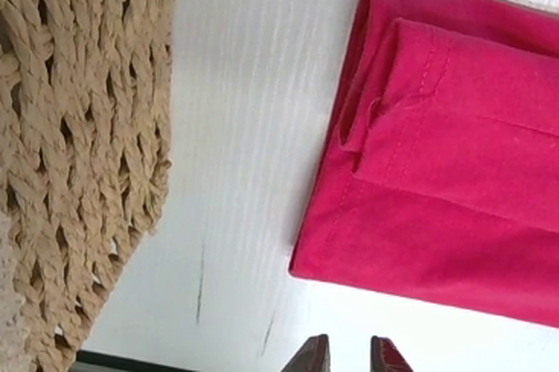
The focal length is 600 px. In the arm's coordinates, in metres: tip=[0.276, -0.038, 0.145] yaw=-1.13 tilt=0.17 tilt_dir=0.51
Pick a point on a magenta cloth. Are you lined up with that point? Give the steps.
Magenta cloth: at (535, 166)
Going straight down, the gripper lands at: (354, 130)
Offset right in the image ~ 0.074 m
Offset up in the image ~ -0.016 m
Image right, in the arm's axes = (cos(yaw), sin(yaw)) = (cos(-1.13), sin(-1.13)) = (0.427, -0.904)
Image up, in the arm's axes = (-sin(yaw), cos(yaw)) = (0.904, 0.427)
Move = offset right * image right + offset up * image up = 0.074 * (0.427, -0.904) + (-0.016) * (0.904, 0.427) = (0.017, -0.074) m
Target = tip + move = (0.276, -0.038) + (0.017, -0.074) = (0.293, -0.112) m
Length of the move = sqrt(0.017**2 + (-0.074)**2) = 0.076 m
Lined up (within 0.02 m)? 0.076 >= 0.02, so no
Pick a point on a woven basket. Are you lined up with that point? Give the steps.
Woven basket: at (73, 34)
Going straight down, the gripper lands at: (354, 130)
Offset right in the image ~ -0.071 m
Offset up in the image ~ 0.059 m
Image right, in the arm's axes = (cos(yaw), sin(yaw)) = (cos(-1.13), sin(-1.13)) = (0.427, -0.904)
Image up, in the arm's axes = (-sin(yaw), cos(yaw)) = (0.904, 0.427)
Move = offset right * image right + offset up * image up = -0.071 * (0.427, -0.904) + 0.059 * (0.904, 0.427) = (0.023, 0.089) m
Target = tip + move = (0.276, -0.038) + (0.023, 0.089) = (0.299, 0.051) m
Length of the move = sqrt(0.023**2 + 0.089**2) = 0.092 m
Lined up (within 0.02 m)? 0.092 >= 0.02, so no
